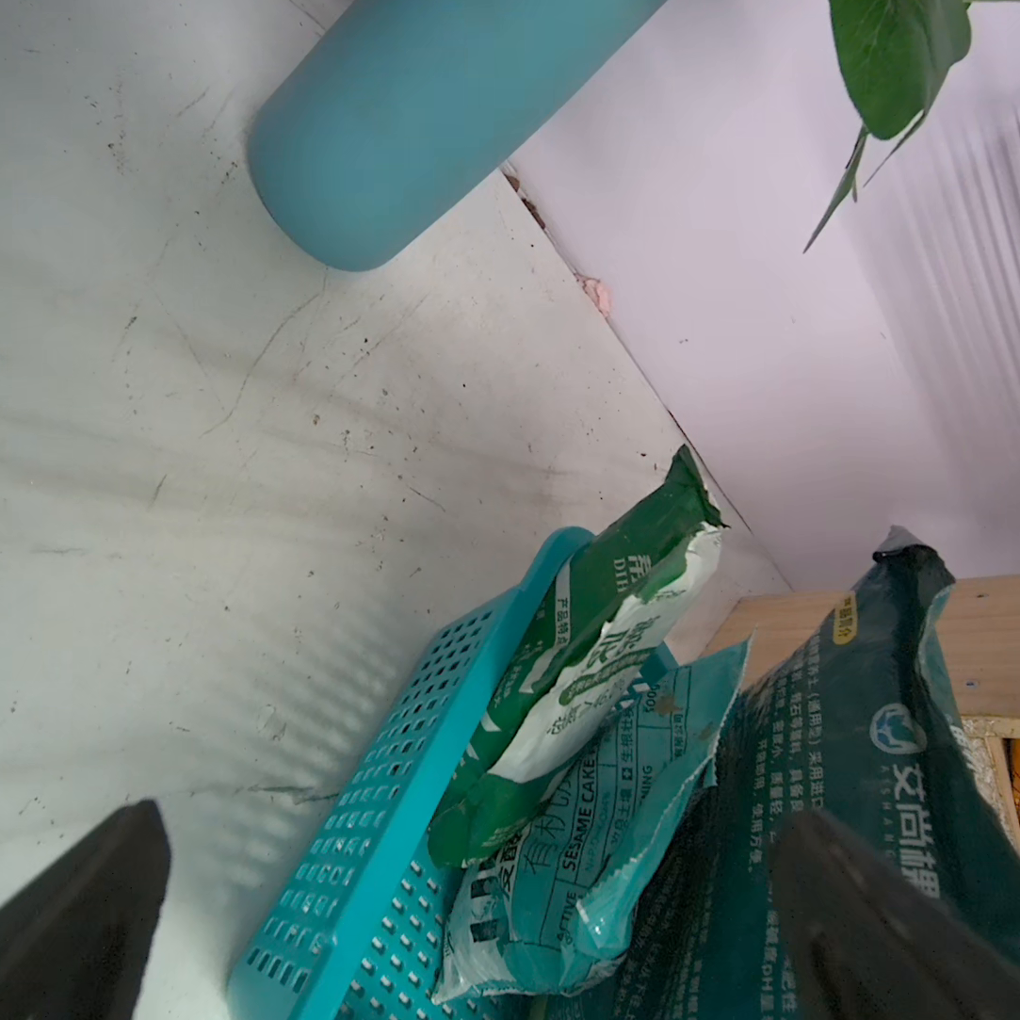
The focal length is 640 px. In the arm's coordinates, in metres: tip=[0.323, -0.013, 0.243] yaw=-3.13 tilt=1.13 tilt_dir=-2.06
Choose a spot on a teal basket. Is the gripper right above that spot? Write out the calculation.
Teal basket: at (334, 977)
Going straight down, the gripper lands at: (60, 827)
Error right in the image ≈ 0.055 m
Error up in the image ≈ -0.037 m
Image right, in the arm's axes = (cos(yaw), sin(yaw)) = (cos(-3.13), sin(-3.13)) = (-1.000, -0.012)
Image up, in the arm's axes = (-sin(yaw), cos(yaw)) = (0.012, -1.000)
Move = error right * image right + error up * image up = 0.055 * (-1.000, -0.012) + (-0.037) * (0.012, -1.000) = (-0.055, 0.036) m
New position = tip + move = (0.323, -0.013) + (-0.055, 0.036) = (0.268, 0.023) m
Distance to move = sqrt((-0.055)^2 + 0.036^2) = 0.066 m
Lined up (within 0.02 m)? 0.066 >= 0.02, so no
